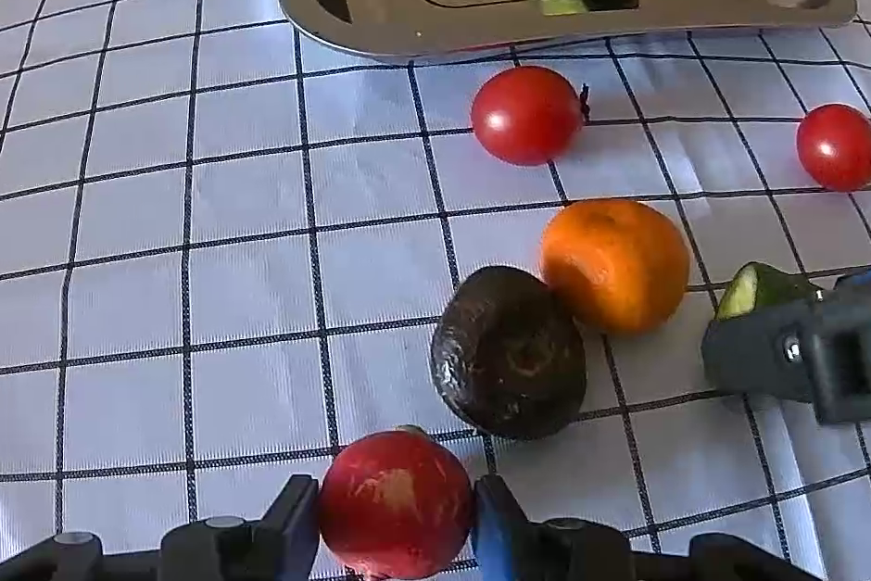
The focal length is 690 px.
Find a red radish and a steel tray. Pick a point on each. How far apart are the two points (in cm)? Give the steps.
Red radish: at (395, 510), depth ≈ 14.1 cm
Steel tray: at (579, 26), depth ≈ 21.6 cm
Gap in the image plane ≈ 15.5 cm
Depth gap = 21.6 − 14.1 = 7.5 cm
Straight-line distance = √(gap in the image plane² + depth gap²) = √(15.5² + 7.5²) = 17.2 cm
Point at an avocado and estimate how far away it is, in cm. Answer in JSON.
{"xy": [509, 353], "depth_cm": 16.9}
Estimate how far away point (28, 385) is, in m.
0.194
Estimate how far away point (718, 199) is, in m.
0.225
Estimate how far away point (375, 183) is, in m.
0.225
